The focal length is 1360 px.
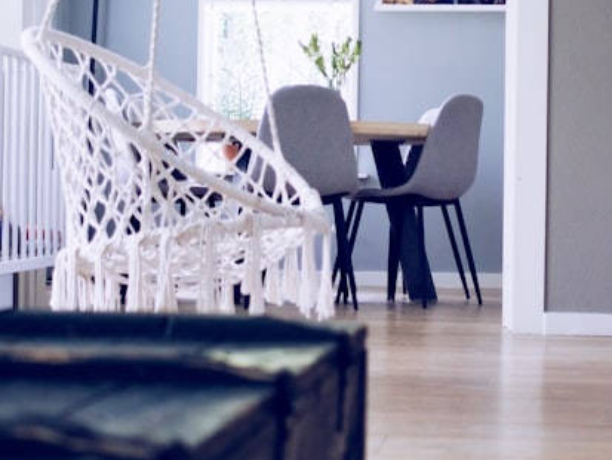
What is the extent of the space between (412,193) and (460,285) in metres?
1.57

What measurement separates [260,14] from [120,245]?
15.8 feet

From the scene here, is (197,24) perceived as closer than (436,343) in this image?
No

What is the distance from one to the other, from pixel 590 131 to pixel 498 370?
1.24 m

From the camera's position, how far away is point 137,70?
9.66 feet

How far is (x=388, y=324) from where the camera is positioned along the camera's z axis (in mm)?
4754

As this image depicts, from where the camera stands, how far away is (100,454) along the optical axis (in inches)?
28.3

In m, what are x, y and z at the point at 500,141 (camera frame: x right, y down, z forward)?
(1.01, -0.46, 7.01)

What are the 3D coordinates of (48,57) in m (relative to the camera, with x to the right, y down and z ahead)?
(-0.48, -0.32, 2.54)

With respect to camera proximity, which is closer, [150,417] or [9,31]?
[150,417]

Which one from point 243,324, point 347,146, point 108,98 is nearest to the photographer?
point 243,324

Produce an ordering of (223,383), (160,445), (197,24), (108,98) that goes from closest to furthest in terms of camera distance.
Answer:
(160,445)
(223,383)
(108,98)
(197,24)

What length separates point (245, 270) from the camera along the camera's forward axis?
8.60 feet

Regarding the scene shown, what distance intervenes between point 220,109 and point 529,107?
304 centimetres

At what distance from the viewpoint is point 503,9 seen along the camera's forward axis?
6.93 metres

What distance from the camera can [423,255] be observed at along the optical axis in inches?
226

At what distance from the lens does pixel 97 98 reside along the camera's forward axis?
2666 mm

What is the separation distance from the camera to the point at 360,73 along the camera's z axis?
283 inches

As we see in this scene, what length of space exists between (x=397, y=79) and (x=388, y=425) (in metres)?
4.77

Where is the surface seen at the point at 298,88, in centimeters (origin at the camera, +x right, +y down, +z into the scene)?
(-3, -52, 503)

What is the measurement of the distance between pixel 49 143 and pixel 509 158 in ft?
4.96

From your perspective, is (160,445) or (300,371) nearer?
(160,445)

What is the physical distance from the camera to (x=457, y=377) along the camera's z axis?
10.8 ft
